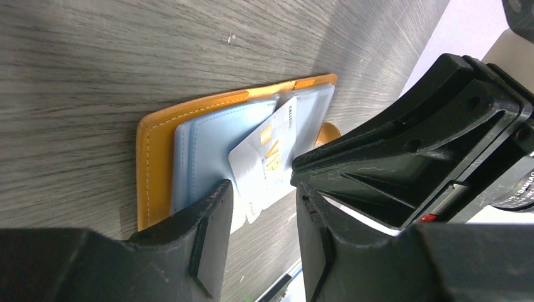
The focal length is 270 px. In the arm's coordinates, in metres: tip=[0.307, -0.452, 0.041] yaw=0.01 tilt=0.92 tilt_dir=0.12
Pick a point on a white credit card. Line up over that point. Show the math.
White credit card: pixel (260, 158)
Where the gripper would land: (245, 175)
Gap right in the picture ≈ 0.012 m
Gap up in the picture ≈ 0.004 m
Picture right, in the arm's axes = (cos(yaw), sin(yaw)) = (cos(0.01), sin(0.01)) = (1.000, 0.010)
Picture up, in the arm's axes = (-sin(yaw), cos(yaw)) = (-0.010, 1.000)
Move = gap right × picture right + gap up × picture up = 0.012 × (1.000, 0.010) + 0.004 × (-0.010, 1.000) = (0.012, 0.004) m
Goal = tip + move = (0.307, -0.452) + (0.012, 0.004) = (0.319, -0.448) m
Length of the move = √(0.012² + 0.004²) = 0.013 m
Lined up before the move (within 0.02 m)? 0.013 < 0.02, so yes
